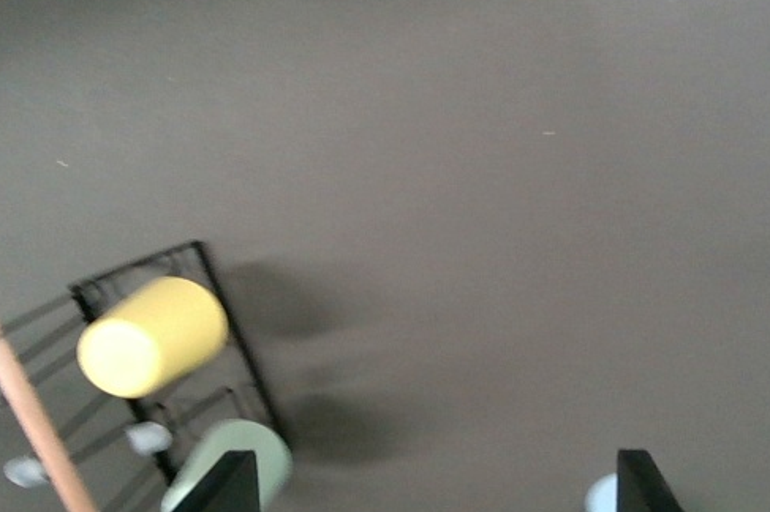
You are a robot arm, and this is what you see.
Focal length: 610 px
> Could a parallel gripper set to 5.4 inches close around the yellow cup at x=165, y=332? (yes/no)
yes
> Need to know how long the yellow cup at x=165, y=332 is before moving on. Give it in inches.
4.3
